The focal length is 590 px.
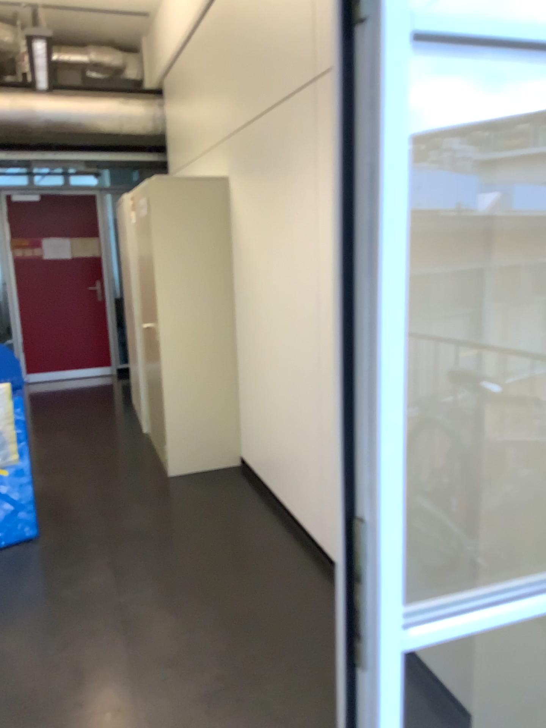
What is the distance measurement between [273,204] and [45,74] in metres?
1.96

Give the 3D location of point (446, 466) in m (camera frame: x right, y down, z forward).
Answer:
(0.54, 0.34, 1.83)

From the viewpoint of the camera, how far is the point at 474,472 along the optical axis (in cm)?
168

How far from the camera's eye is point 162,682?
2.05 meters

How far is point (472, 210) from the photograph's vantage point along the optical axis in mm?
1599

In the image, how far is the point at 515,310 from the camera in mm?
1513

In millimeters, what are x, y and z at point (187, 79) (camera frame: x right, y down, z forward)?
(-671, -2204, 4734)

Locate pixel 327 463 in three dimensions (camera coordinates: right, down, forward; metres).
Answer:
(0.26, 0.50, 2.76)

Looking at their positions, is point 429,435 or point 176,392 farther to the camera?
point 176,392

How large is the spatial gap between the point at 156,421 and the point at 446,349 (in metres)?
2.98

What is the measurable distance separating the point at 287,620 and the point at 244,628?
0.57ft

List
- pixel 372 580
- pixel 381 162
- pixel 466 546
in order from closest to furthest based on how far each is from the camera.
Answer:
pixel 381 162 < pixel 372 580 < pixel 466 546

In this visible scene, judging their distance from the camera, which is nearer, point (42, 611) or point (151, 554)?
point (42, 611)

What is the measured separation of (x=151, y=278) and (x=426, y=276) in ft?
8.24

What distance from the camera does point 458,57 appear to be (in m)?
0.94

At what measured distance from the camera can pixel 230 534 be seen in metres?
3.09

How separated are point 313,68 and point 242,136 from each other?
1.11 metres

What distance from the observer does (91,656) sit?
218 cm

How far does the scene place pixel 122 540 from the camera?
3045mm

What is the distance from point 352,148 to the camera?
28.7 inches

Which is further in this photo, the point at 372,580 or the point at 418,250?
the point at 418,250

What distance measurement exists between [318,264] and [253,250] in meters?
0.90

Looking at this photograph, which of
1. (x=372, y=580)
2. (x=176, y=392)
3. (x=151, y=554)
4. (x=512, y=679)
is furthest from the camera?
(x=176, y=392)
